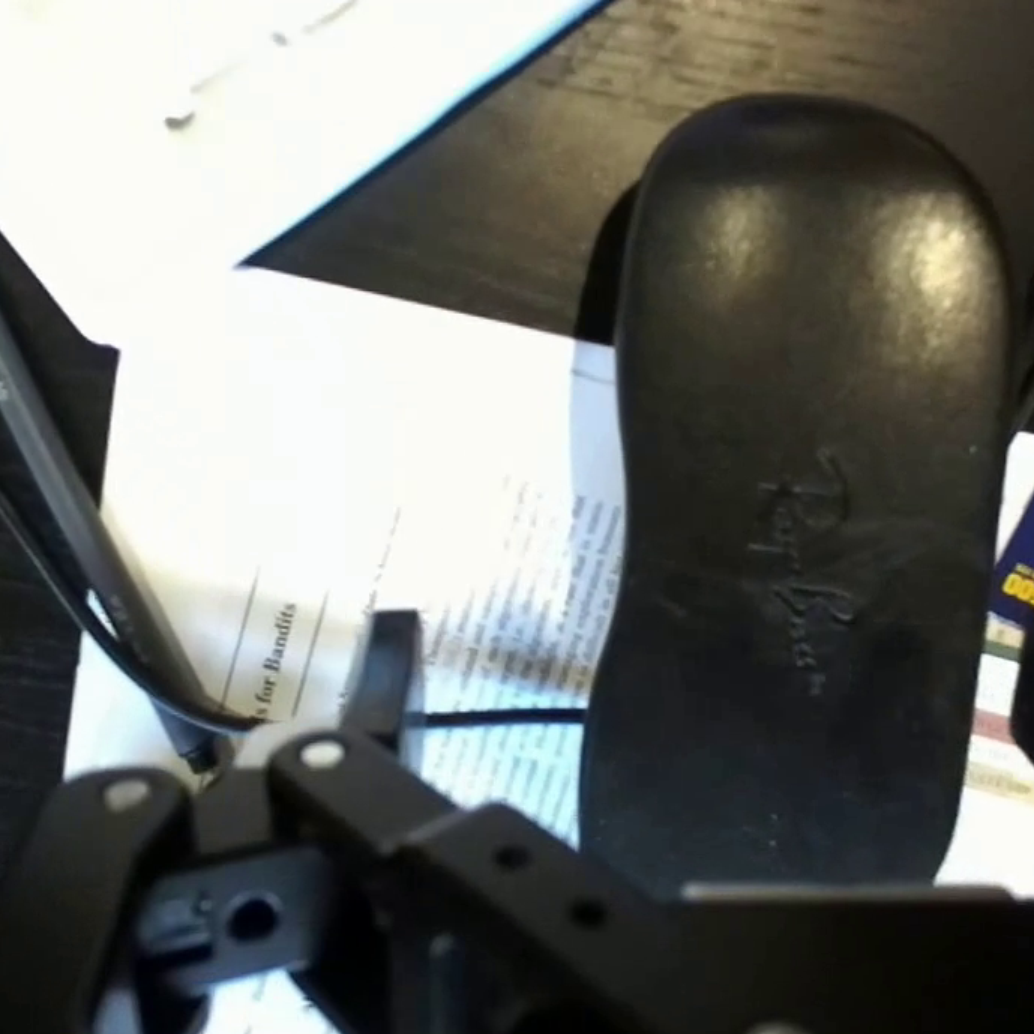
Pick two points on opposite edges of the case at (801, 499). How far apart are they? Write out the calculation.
Physical size ≈ 6.4 cm
Edges: (623, 487), (994, 514)
Size in the image = √((994 - 623)² + (514 - 487)²) = 372 px
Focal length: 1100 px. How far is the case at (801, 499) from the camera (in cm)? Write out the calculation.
Depth = focal length × physical size / size in the image = 1100 × 6.4 / 372 = 18.9 cm
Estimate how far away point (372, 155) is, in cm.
22.1
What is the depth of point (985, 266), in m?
0.189
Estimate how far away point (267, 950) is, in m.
0.115
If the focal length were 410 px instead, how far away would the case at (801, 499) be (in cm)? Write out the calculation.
Depth = focal length × physical size / size in the image = 410 × 6.4 / 372 = 7.1 cm
